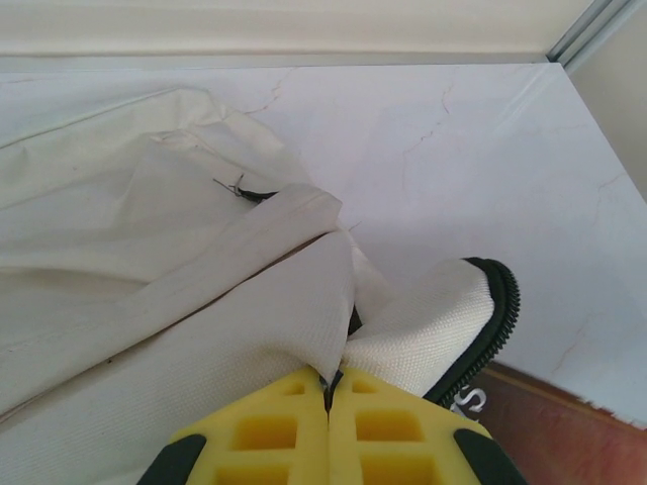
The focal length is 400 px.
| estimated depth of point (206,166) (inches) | 14.5 |
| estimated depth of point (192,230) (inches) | 13.0 |
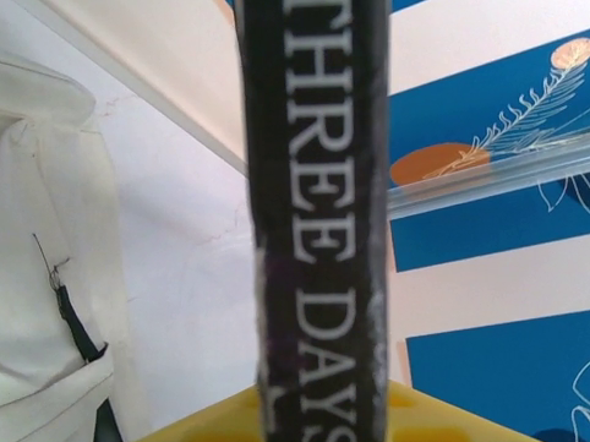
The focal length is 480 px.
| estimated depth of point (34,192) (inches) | 12.0 |
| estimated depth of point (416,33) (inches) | 19.8 |
